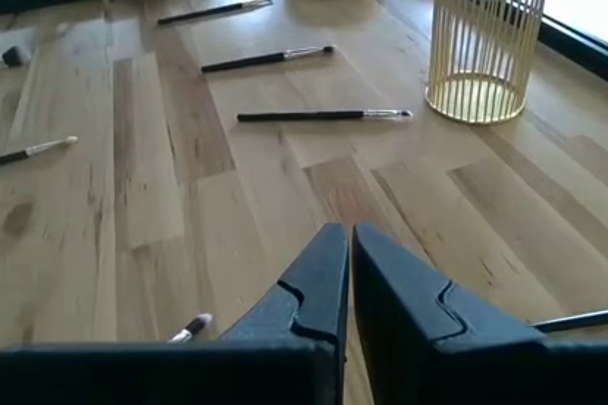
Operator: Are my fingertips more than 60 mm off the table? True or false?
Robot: True
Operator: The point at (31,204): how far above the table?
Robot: 0 mm
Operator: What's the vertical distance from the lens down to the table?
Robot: 220 mm
